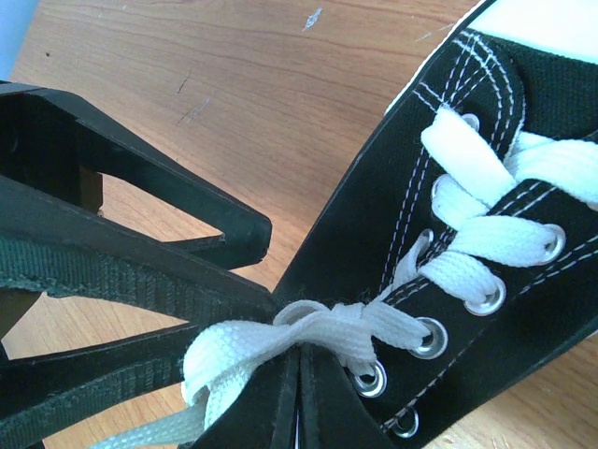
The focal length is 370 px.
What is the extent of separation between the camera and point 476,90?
0.322 feet

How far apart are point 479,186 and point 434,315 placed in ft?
0.103

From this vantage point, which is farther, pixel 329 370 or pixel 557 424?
pixel 557 424

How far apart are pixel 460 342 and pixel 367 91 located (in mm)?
115

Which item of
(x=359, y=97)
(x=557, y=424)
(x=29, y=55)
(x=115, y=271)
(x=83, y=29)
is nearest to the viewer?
(x=115, y=271)

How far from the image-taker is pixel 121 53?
0.290 meters

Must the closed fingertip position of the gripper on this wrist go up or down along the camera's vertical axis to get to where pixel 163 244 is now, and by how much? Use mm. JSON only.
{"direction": "up", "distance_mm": 30}

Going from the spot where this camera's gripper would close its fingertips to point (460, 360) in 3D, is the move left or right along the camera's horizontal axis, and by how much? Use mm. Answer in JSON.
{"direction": "right", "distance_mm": 39}

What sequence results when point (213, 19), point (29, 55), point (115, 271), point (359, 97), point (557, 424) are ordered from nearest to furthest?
1. point (115, 271)
2. point (557, 424)
3. point (359, 97)
4. point (213, 19)
5. point (29, 55)

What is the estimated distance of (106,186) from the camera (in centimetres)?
26.8

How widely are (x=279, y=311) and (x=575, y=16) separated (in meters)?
0.099

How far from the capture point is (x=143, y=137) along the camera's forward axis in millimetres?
251

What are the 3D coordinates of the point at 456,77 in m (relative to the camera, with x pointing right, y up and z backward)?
(0.045, 0.042, -0.104)

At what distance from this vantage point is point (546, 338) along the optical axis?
3.39 inches

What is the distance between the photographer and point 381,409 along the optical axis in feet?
0.279

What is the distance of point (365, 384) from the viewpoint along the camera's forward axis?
85 millimetres

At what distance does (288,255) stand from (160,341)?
0.301 feet

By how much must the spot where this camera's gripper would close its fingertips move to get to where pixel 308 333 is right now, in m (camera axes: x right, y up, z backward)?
(0.001, 0.010, 0.017)

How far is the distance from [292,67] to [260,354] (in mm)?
155

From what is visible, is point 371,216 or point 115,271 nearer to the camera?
point 115,271

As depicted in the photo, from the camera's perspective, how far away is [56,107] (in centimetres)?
10.0

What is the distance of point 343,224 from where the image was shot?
0.409 feet

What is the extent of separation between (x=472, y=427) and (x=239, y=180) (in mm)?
146

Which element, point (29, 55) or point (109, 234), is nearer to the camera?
point (109, 234)

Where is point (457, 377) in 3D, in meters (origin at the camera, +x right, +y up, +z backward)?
(0.040, -0.039, -0.092)

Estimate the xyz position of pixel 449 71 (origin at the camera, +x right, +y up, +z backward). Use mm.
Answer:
(44, 44, -106)

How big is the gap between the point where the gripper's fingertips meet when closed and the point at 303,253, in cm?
4.4
